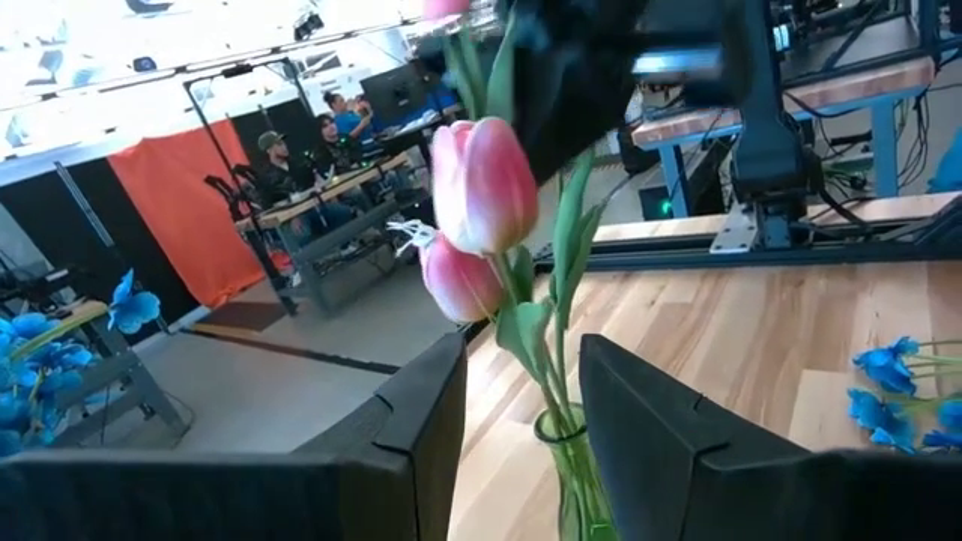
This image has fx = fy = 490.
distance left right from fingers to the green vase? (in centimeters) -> The horizontal offset in the image from the tool tip to the green vase is 5 centimetres to the right.
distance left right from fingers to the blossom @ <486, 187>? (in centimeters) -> The horizontal offset in the image from the tool tip to the blossom @ <486, 187> is 1 centimetre to the left.
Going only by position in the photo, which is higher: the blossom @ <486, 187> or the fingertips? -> The blossom @ <486, 187> is higher in the photo.
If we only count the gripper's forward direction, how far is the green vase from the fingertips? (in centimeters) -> The approach-axis offset between the TCP and the green vase is 14 centimetres.
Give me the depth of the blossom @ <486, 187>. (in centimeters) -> The blossom @ <486, 187> appears at a camera distance of 17 centimetres.
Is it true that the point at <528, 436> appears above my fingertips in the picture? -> No.
